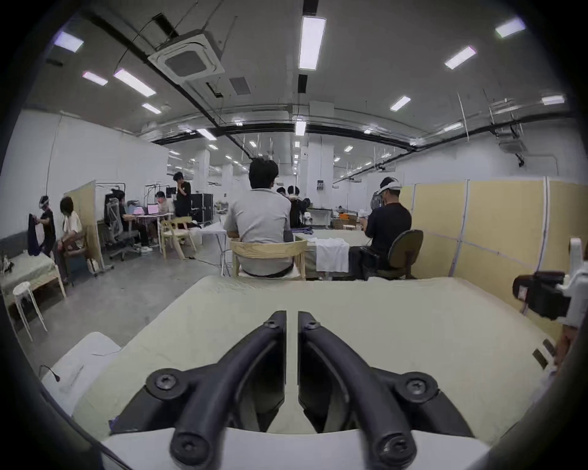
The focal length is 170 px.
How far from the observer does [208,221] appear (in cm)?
638.3

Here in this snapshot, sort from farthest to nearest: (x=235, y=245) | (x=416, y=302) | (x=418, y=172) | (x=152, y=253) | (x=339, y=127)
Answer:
(x=418, y=172), (x=339, y=127), (x=152, y=253), (x=235, y=245), (x=416, y=302)

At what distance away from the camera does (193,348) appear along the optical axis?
0.446 m

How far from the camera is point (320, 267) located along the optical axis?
197.3cm

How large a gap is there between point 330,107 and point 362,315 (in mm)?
7474

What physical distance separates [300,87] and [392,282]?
6.708 m

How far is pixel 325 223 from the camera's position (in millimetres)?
6376

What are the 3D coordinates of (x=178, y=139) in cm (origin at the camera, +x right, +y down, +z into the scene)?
(-461.6, -386.5, 526.7)

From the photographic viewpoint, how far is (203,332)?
536mm

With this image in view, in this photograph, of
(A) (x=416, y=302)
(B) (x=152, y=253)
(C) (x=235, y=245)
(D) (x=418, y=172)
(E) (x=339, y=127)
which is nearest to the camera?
(A) (x=416, y=302)

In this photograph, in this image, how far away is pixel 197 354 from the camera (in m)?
0.427

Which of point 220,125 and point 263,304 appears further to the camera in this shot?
point 220,125

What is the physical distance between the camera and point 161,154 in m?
4.514

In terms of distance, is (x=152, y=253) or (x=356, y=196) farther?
(x=356, y=196)

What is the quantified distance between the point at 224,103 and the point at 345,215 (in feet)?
22.346

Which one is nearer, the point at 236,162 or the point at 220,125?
the point at 220,125

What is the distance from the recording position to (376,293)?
0.884 meters

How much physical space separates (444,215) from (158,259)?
13.916 feet

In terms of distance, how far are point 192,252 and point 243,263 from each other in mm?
2436

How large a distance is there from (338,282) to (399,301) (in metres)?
0.394

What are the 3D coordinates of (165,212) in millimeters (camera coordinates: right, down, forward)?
(-2637, -481, 2927)

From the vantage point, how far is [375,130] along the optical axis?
5855 millimetres

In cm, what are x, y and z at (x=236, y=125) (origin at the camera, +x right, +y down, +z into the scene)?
(-213.3, -407.6, 535.7)
